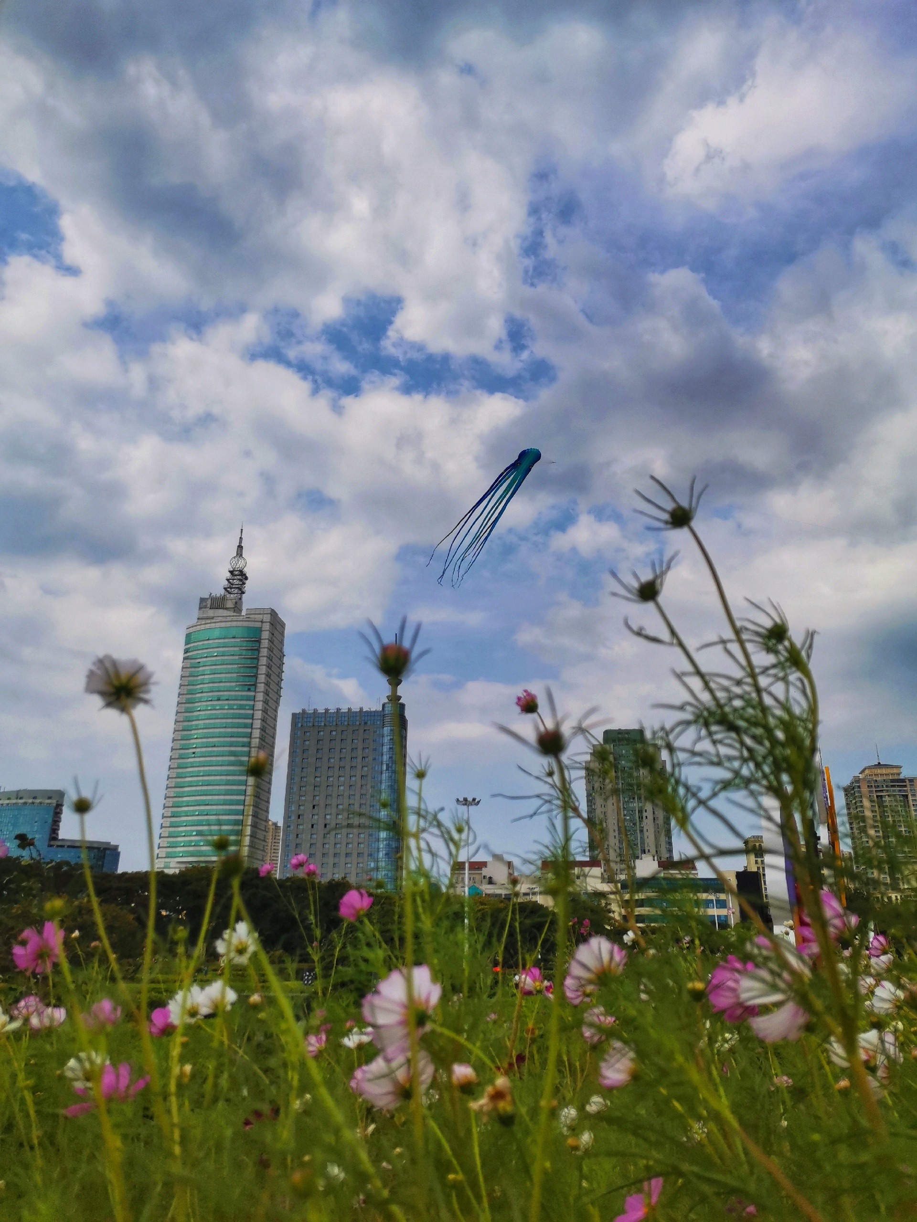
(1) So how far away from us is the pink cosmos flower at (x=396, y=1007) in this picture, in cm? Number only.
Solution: 69
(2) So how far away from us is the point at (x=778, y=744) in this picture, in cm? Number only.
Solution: 69
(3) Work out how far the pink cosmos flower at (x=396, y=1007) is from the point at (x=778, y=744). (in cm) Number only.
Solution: 33
